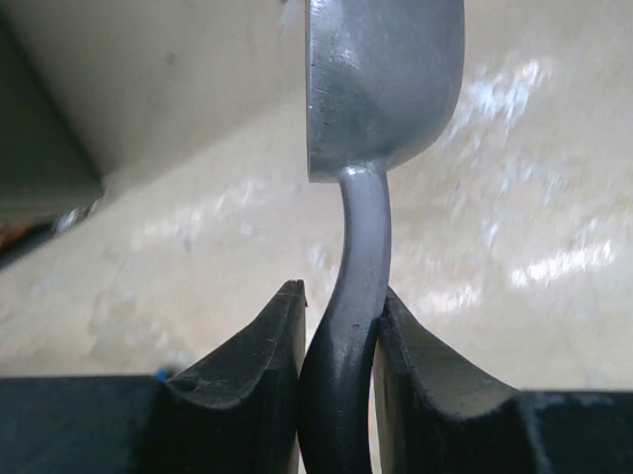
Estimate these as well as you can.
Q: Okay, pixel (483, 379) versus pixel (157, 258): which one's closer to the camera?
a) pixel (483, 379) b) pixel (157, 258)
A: a)
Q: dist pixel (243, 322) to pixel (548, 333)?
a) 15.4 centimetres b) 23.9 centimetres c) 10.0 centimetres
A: b)
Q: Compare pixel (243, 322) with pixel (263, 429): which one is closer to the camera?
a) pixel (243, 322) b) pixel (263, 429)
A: b)
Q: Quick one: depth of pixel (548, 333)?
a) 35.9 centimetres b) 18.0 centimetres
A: a)
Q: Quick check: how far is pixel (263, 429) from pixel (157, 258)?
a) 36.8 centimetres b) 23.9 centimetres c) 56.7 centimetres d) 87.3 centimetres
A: a)
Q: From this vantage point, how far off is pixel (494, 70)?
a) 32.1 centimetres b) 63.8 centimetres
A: a)
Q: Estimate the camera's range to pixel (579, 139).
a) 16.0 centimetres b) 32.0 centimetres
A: b)
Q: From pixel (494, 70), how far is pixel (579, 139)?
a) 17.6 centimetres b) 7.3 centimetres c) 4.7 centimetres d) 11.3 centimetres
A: b)
